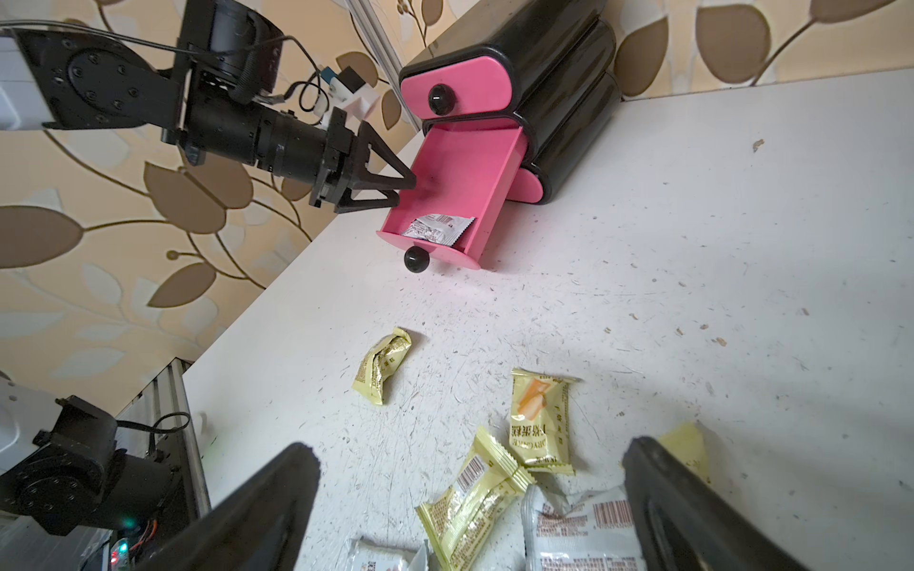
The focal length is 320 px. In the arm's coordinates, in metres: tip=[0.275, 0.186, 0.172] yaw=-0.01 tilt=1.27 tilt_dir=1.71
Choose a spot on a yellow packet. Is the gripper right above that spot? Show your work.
Yellow packet: pixel (541, 391)
Going straight down, the gripper lands at: (568, 541)
Offset right in the picture: about -0.001 m
Offset up in the picture: about 0.088 m
Picture right, in the arm's axes = (cos(yaw), sin(yaw)) = (cos(-0.01), sin(-0.01)) = (1.000, -0.010)
Picture up, in the arm's axes = (-sin(yaw), cos(yaw)) = (0.010, 1.000)
Move = offset right * picture right + offset up * picture up = -0.001 * (1.000, -0.010) + 0.088 * (0.010, 1.000) = (0.000, 0.088) m
Goal = tip + move = (0.275, 0.186) + (0.000, 0.088) = (0.275, 0.274) m
Length of the move = sqrt(0.000^2 + 0.088^2) = 0.088 m
Lined up (within 0.02 m)? 0.088 >= 0.02, so no
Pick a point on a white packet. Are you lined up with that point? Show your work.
White packet: pixel (439, 229)
Going straight down, the gripper lands at: (568, 541)
Offset right in the picture: about -0.078 m
Offset up in the picture: about 0.266 m
Picture right, in the arm's axes = (cos(yaw), sin(yaw)) = (cos(-0.01), sin(-0.01)) = (1.000, -0.010)
Picture up, in the arm's axes = (-sin(yaw), cos(yaw)) = (0.010, 1.000)
Move = offset right * picture right + offset up * picture up = -0.078 * (1.000, -0.010) + 0.266 * (0.010, 1.000) = (-0.075, 0.267) m
Goal = tip + move = (0.275, 0.186) + (-0.075, 0.267) = (0.200, 0.453) m
Length of the move = sqrt((-0.075)^2 + 0.267^2) = 0.277 m
Lined up (within 0.02 m)? 0.277 >= 0.02, so no
